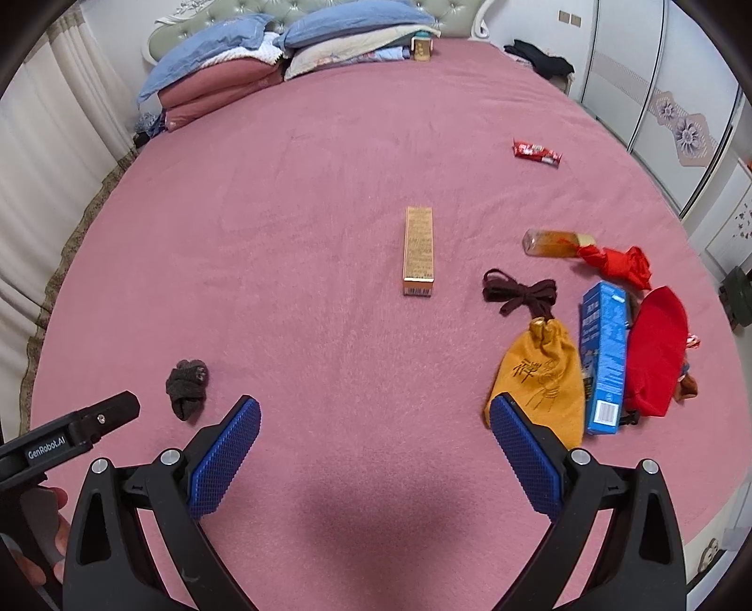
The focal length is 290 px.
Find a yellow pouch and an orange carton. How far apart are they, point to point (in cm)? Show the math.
Yellow pouch: at (541, 376), depth: about 25.7 cm
Orange carton: at (417, 250), depth: about 34.7 cm
Offset across the image: about 18.6 cm
Depth offset = 34.7 - 25.7 = 9.0 cm
Distance = sqrt(offset across the image^2 + depth offset^2) = sqrt(18.6^2 + 9.0^2) = 20.7 cm
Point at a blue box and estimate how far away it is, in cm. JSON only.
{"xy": [604, 357], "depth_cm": 23.5}
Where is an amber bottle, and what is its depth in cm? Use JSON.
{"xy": [552, 243], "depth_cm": 33.7}
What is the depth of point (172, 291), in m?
0.42
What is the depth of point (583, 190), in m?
0.41
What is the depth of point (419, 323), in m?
0.34
